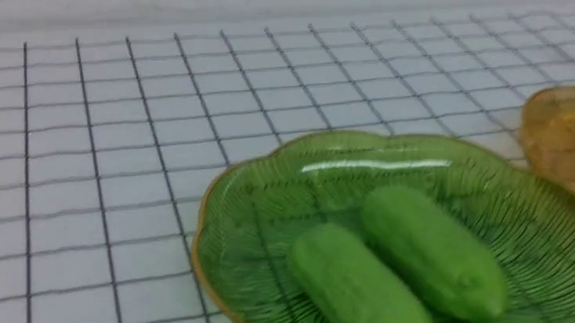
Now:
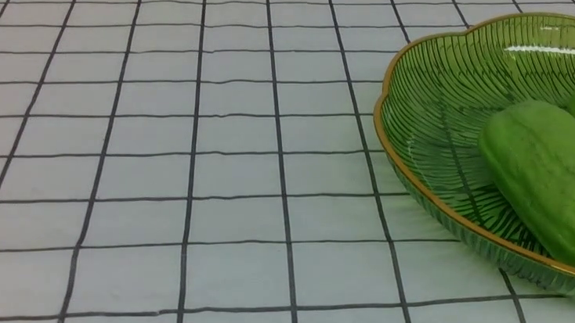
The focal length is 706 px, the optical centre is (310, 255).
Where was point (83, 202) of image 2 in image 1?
out of view
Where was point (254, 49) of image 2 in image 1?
[80, 177]
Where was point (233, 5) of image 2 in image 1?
[55, 131]
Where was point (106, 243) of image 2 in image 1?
out of view
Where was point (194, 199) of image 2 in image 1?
out of view
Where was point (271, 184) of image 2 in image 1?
[107, 317]
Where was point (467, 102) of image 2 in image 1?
[279, 213]
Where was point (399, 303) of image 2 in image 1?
out of view
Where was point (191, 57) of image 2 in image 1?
[19, 191]
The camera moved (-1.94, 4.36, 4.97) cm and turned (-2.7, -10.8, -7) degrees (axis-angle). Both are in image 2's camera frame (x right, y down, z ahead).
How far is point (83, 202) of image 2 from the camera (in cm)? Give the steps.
In image 1: out of view, so can't triangulate
Depth by eye ≈ 34.6 cm
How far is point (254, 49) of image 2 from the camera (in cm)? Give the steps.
In image 1: (80, 177)
Lens distortion: small
Corrected for the turn = (80, 177) rotated by (2.7, 10.8, 7) degrees = (232, 128)
Parallax in y = 128 - 49 = 79 px
Pixels from centre = 128 - 255 = -127 px
Depth = (focal length × move down - pixels from centre × move ahead) / parallax = (706 × 4.36 - (-127) × 4.97) / 79 = (3078.16 - (-631.19)) / 79 = 3709.35 / 79 = 47.0 cm
